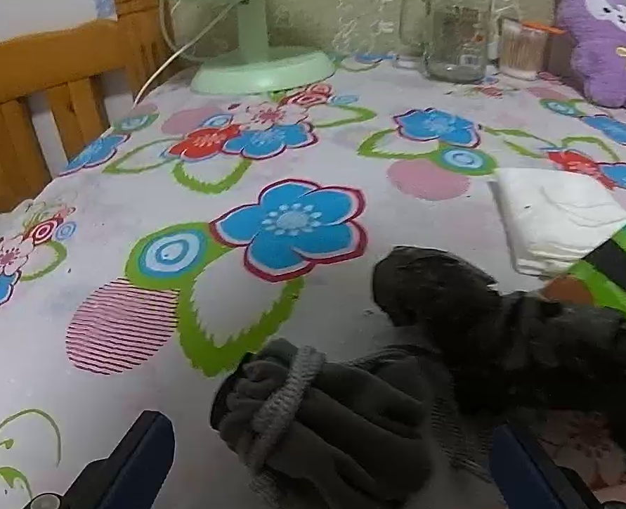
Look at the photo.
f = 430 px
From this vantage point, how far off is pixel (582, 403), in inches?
I'd say 4.0 inches.
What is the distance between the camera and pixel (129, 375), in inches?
Pixel (129, 375) sits about 6.2 inches away.
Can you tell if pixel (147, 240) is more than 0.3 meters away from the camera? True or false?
false
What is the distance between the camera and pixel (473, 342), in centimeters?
12.4 centimeters.
